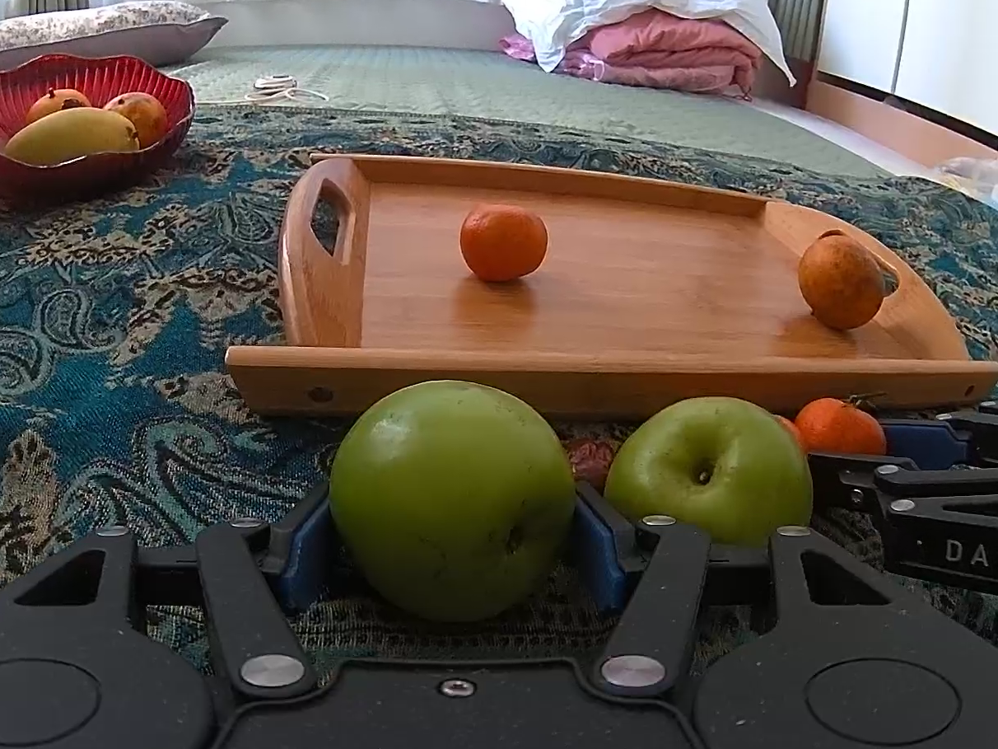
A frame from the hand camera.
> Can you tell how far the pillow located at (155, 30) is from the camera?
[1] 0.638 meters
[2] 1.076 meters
2
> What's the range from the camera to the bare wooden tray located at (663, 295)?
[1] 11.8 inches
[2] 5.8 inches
1
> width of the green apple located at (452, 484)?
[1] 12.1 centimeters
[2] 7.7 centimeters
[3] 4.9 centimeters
3
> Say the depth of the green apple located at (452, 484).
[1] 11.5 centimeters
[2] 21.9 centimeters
1
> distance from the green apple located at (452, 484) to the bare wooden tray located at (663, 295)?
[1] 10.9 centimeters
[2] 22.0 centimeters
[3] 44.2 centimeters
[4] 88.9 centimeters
2
